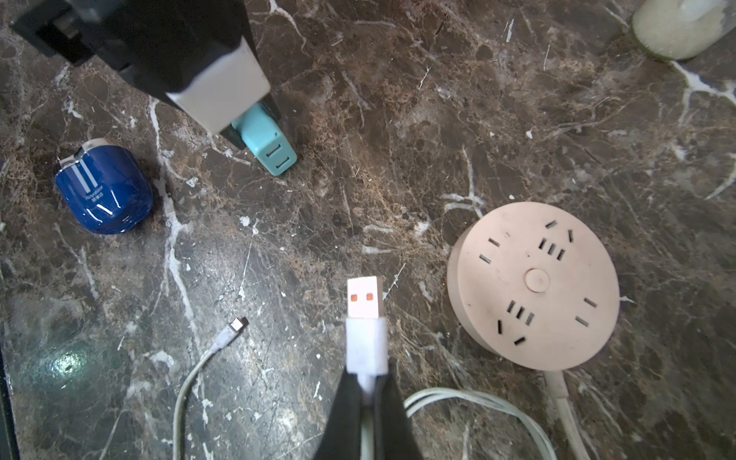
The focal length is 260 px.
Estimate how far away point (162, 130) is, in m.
0.245
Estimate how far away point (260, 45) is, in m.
0.259
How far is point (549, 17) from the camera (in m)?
0.245
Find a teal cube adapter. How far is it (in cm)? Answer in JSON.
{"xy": [259, 131], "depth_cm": 18.2}
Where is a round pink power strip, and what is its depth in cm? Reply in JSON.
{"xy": [533, 281], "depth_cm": 16.5}
